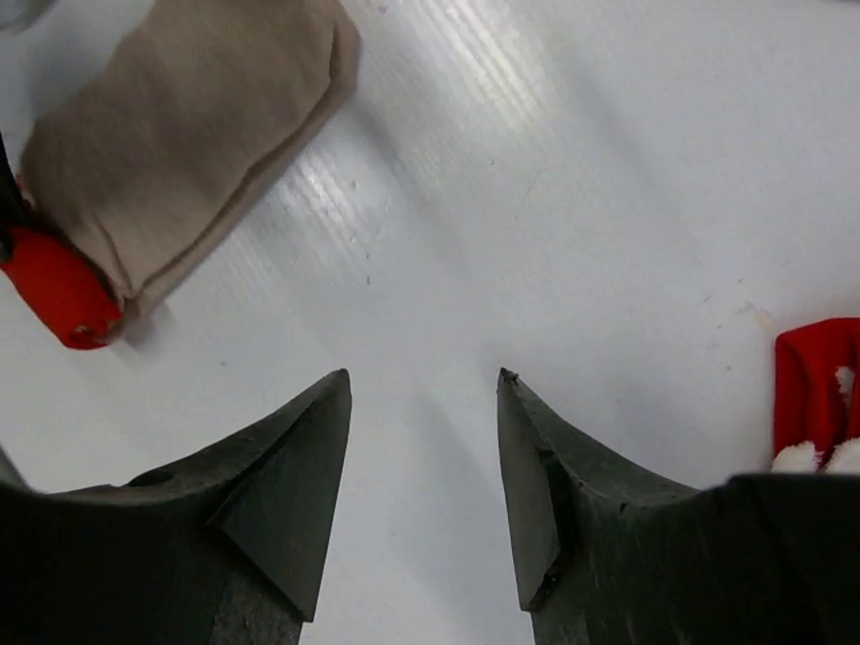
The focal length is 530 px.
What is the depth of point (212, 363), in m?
0.240
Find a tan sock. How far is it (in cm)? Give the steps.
Location: (188, 135)
Endpoints: (118, 45), (263, 191)
Apparent size = sqrt((263 - 118)**2 + (191 - 45)**2) = 206 px
Actual size ~ 8.4 cm
Depth = focal length * actual size / apparent size = 530 * 8.4 / 206 = 21.6 cm
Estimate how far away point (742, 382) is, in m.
0.199
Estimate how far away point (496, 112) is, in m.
0.201
